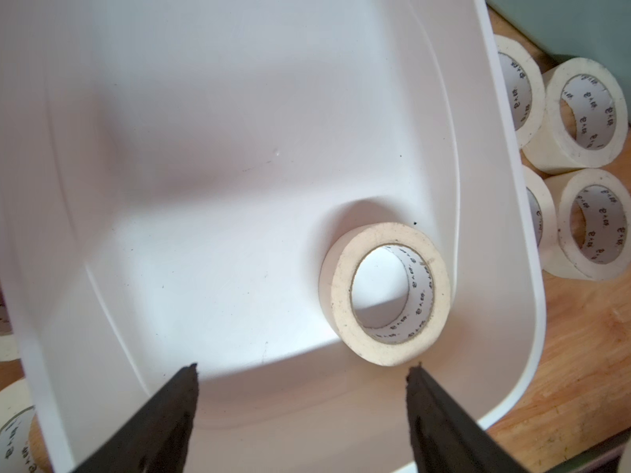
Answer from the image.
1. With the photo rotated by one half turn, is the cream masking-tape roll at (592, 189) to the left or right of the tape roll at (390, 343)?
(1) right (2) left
2
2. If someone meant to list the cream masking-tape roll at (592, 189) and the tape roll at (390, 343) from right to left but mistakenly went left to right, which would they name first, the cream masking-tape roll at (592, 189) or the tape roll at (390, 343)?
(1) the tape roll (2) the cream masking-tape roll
1
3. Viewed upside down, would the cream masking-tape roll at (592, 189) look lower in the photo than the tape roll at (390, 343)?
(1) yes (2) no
1
